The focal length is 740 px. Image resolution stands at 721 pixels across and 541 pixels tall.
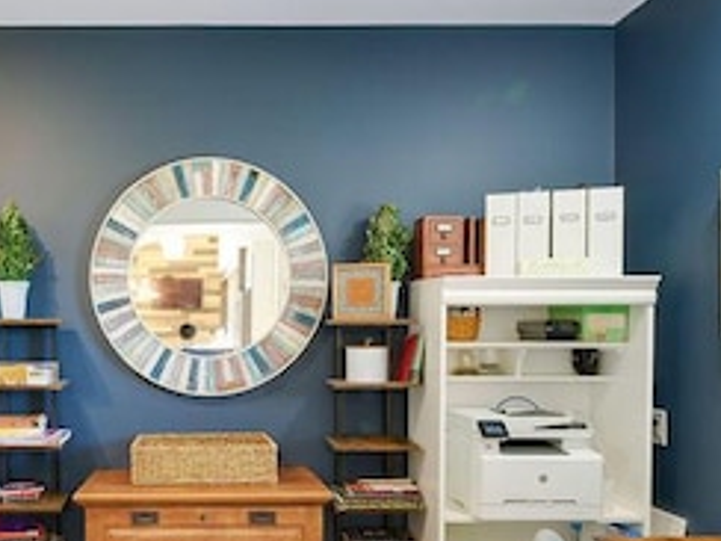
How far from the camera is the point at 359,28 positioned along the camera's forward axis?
311 cm

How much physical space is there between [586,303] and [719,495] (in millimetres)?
730

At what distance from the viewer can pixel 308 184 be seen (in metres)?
3.02

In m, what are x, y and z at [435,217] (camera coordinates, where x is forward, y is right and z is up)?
(2.91, 0.24, 0.19)

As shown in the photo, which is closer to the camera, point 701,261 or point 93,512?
point 93,512

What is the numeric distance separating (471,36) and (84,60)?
156 centimetres

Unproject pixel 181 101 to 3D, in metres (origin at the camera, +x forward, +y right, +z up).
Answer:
(2.92, -0.74, 0.67)

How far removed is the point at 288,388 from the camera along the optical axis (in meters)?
2.92

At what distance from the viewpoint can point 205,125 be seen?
9.63 feet

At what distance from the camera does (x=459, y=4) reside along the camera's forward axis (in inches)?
117

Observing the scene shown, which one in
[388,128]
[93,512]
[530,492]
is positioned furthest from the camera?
[388,128]

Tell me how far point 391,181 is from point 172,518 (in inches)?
62.3

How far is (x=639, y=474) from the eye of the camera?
9.26 ft

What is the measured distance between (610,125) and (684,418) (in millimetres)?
1215

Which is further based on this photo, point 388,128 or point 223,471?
point 388,128

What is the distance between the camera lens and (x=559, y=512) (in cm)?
265

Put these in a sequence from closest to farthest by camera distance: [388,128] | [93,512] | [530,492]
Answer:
1. [93,512]
2. [530,492]
3. [388,128]

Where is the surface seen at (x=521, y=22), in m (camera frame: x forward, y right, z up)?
(3.23, 0.58, 0.98)

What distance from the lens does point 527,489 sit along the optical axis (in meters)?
2.63

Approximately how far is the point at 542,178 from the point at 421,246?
67 cm

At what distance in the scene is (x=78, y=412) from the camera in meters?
2.74

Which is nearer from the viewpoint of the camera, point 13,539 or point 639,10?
point 13,539

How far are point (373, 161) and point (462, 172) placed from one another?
364mm
